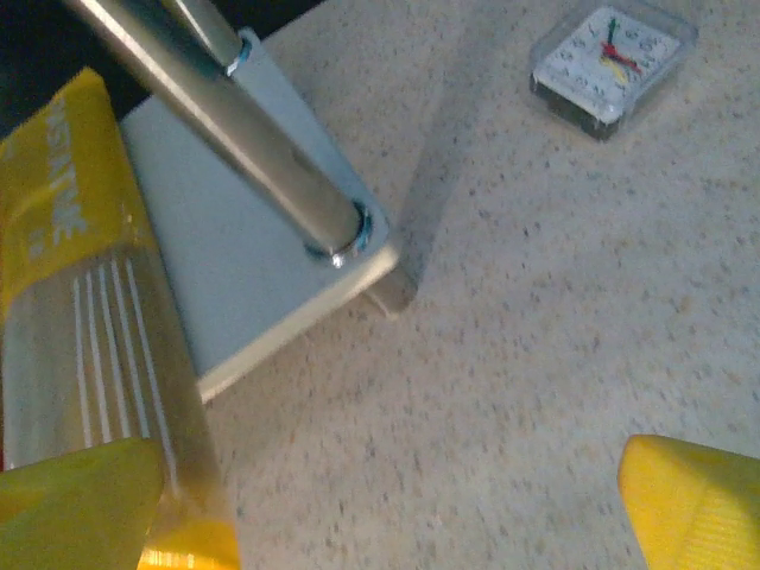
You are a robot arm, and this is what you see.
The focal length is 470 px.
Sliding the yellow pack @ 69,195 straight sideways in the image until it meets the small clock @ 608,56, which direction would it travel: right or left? right
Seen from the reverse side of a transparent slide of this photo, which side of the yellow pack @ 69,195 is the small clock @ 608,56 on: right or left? left
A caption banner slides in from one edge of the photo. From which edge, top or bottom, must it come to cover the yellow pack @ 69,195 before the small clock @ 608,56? bottom
